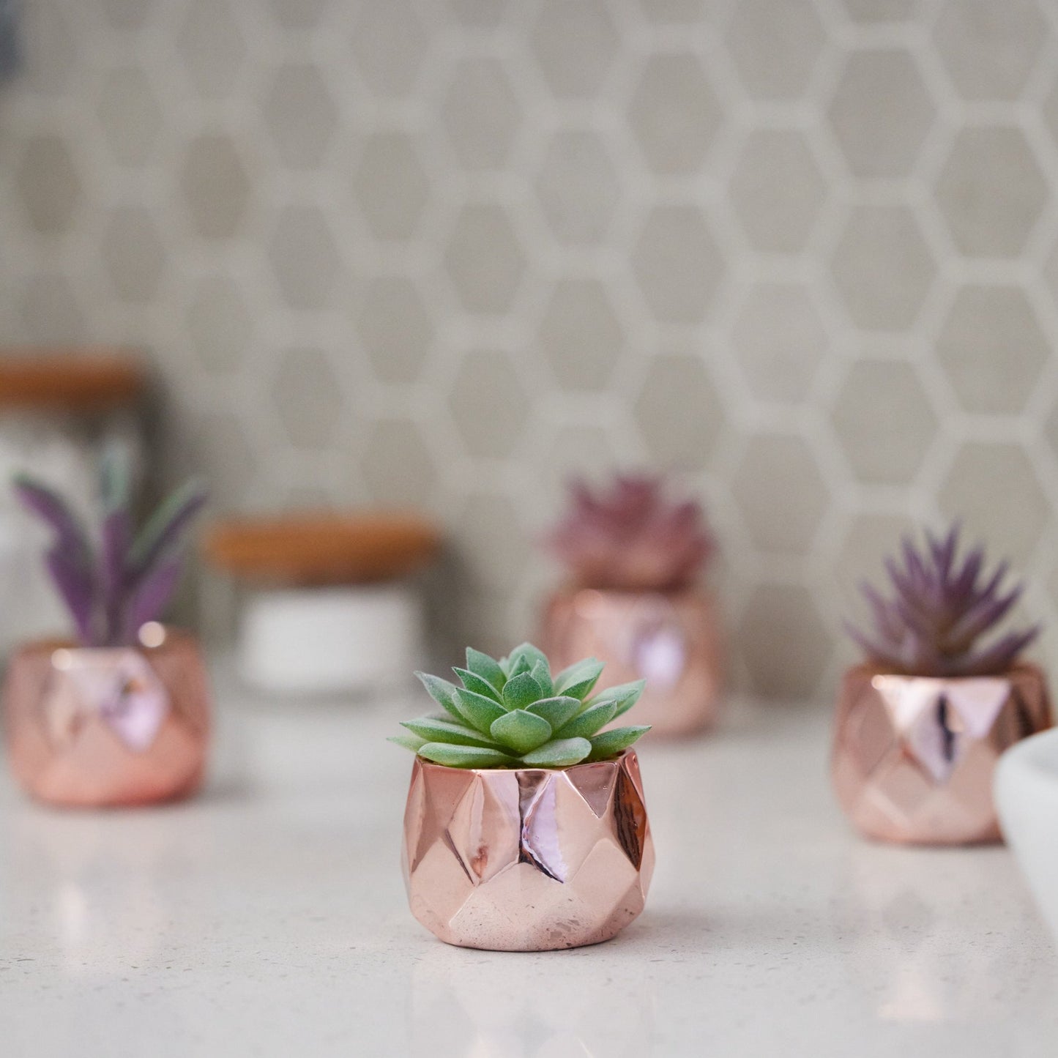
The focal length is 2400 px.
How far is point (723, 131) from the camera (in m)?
1.013
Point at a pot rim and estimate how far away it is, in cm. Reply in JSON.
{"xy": [518, 772], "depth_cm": 65.7}
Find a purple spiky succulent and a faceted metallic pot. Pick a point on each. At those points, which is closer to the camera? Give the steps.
Purple spiky succulent: at (113, 553), depth ≈ 84.1 cm
Faceted metallic pot: at (528, 853), depth ≈ 65.4 cm
Compare the depths: 65.4 < 84.1
Answer: faceted metallic pot
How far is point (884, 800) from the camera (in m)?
0.769
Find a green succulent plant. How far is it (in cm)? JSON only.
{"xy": [520, 713], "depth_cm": 65.3}
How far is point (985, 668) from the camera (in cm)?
77.6
